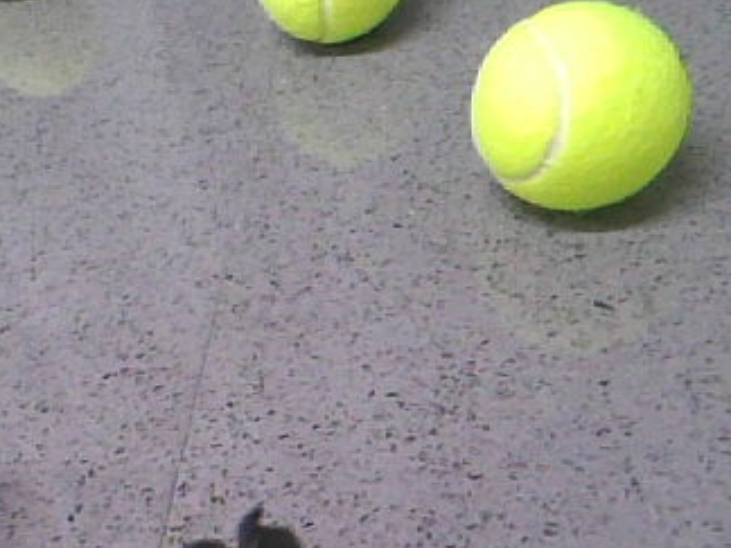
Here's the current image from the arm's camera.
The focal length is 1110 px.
[request] Camera distance of the surface at x=542, y=312 (inches)? Answer in JSON.
[reply] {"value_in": 13.7}
[request] Depth-wise, the surface at x=400, y=64 or the surface at x=168, y=249: which comes first? Answer in JSON.
[reply] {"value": "surface at x=168, y=249"}
[request] Tell me how far into the scene the surface at x=520, y=528 sits, measured from the camera. (Unit: inches) Answer in JSON.
[reply] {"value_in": 11.3}
[request] Distance of the surface at x=168, y=249 relative to the surface at x=542, y=312 (inches)? Answer in JSON.
[reply] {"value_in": 5.3}
[request] What distance separates the surface at x=603, y=407 from the camera (inches)? Answer in JSON.
[reply] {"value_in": 12.5}
[request] The surface at x=206, y=294 is how far from the camera (inches)? Answer in JSON.
[reply] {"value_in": 14.7}
[request] How far from the camera would you say the surface at x=7, y=425 is (inches)? Answer in JSON.
[reply] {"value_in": 13.1}
